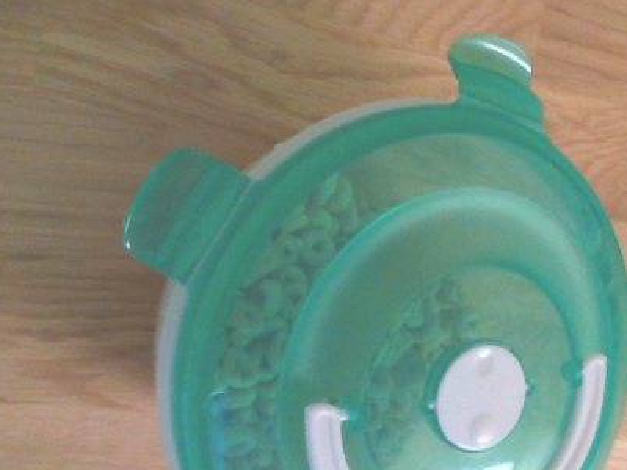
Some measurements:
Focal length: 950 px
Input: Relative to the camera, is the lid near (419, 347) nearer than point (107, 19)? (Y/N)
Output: Y.
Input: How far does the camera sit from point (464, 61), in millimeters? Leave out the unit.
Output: 291
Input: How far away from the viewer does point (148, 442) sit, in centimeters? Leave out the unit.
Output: 34.9
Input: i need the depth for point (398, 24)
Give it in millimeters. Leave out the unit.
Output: 375
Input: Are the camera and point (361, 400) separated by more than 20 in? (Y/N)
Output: N.
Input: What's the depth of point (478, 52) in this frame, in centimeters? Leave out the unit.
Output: 29.2
